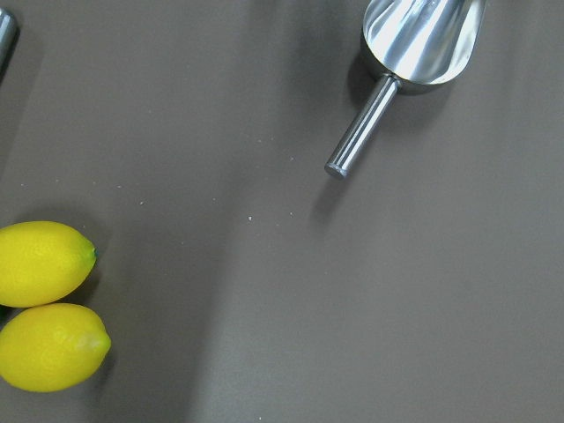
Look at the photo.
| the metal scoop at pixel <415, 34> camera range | 13.9 in |
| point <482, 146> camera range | 15.0 in |
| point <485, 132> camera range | 15.0 in |
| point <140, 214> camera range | 14.4 in |
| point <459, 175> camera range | 14.9 in |
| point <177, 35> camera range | 14.8 in |
